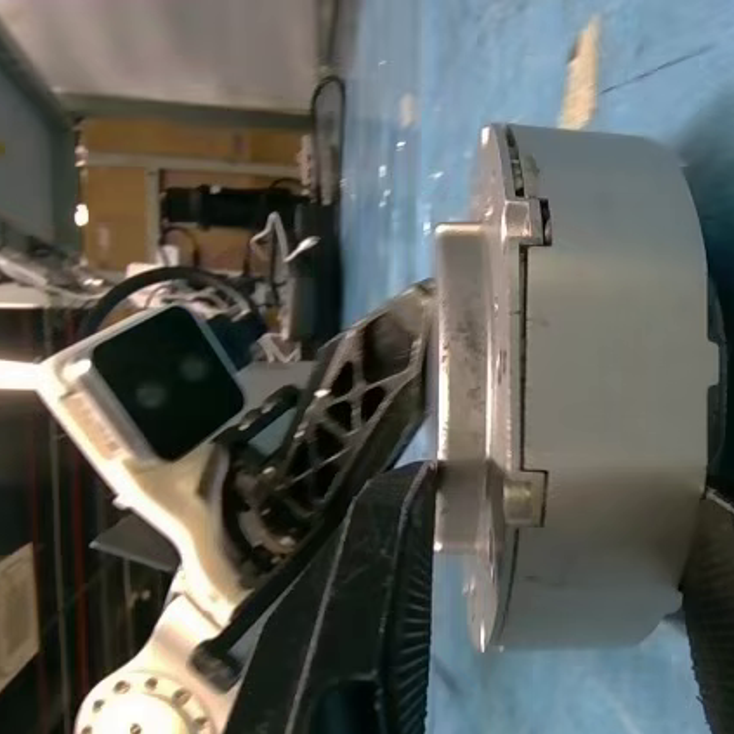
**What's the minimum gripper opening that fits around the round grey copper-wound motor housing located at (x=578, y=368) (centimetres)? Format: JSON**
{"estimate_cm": 3.6}

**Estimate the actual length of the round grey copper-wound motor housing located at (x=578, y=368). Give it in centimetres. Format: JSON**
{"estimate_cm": 7.2}

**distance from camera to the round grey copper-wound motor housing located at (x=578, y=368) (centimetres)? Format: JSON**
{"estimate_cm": 8.1}

